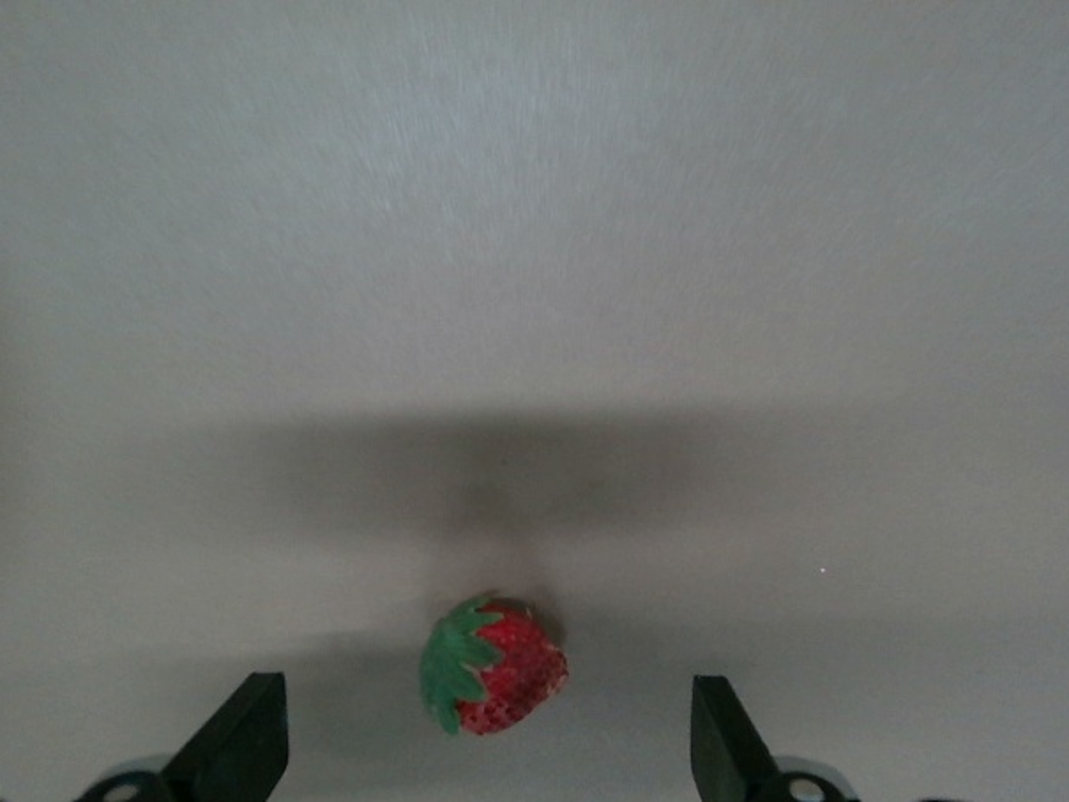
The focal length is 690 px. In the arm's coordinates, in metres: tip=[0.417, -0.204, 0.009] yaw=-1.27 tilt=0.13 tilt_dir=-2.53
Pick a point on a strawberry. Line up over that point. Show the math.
Strawberry: at (493, 668)
Going straight down, the gripper lands at: (490, 690)
Error right in the image ≈ 0.001 m
Error up in the image ≈ 0.009 m
Image right, in the arm's axes = (cos(yaw), sin(yaw)) = (cos(-1.27), sin(-1.27)) = (0.296, -0.955)
Image up, in the arm's axes = (-sin(yaw), cos(yaw)) = (0.955, 0.296)
Move = error right · image right + error up · image up = 0.001 · (0.296, -0.955) + 0.009 · (0.955, 0.296) = (0.009, 0.002) m
Target = tip + move = (0.417, -0.204) + (0.009, 0.002) = (0.426, -0.202) m
Distance to move = √(0.009² + 0.002²) = 0.009 m
Lined up to begin with (within 0.02 m)? 0.009 < 0.02, so yes
